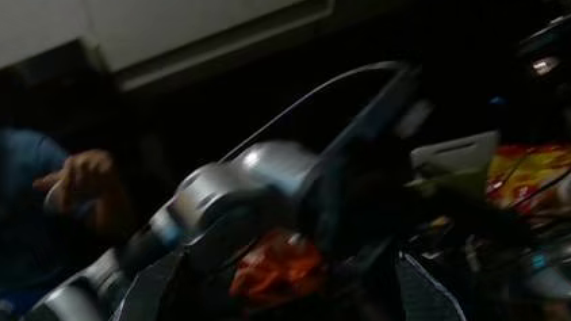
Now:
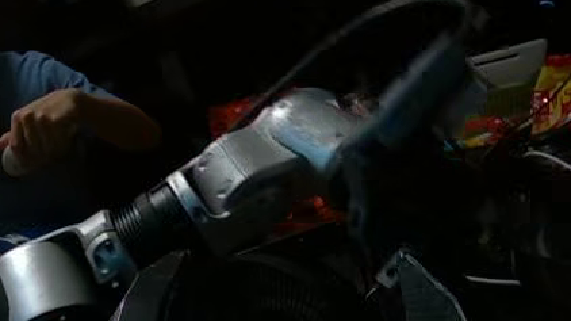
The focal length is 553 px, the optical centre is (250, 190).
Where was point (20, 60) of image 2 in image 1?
[16, 135]
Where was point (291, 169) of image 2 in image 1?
moved
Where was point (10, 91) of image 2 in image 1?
[3, 164]
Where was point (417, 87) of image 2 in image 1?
moved
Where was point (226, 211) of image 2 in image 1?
moved
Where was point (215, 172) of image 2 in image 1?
moved
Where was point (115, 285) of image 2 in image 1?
out of view
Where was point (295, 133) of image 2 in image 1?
moved
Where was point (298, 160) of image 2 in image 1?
moved
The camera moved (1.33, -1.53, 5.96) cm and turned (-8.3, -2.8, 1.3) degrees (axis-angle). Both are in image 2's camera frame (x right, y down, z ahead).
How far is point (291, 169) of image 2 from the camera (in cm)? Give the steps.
Match in image 1: it moved, so can't triangulate
Estimated depth: about 29.3 cm
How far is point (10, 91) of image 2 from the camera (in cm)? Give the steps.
Match in image 1: (3, 164)
Lens distortion: small
Without the rotation = (3, 164) rotated by (8.3, 2.8, -1.3) degrees = (30, 89)
Parallax in x = 30 - 10 = 20 px
Pixels from centre = 30 - 250 = -220 px
Depth = (focal length * move right - pixels from centre * move ahead) / parallax = (553 * 1.33 - (-220) * 5.96) / 20 = (735.49 - (-1311.2)) / 20 = 2046.69 / 20 = 102.3 cm
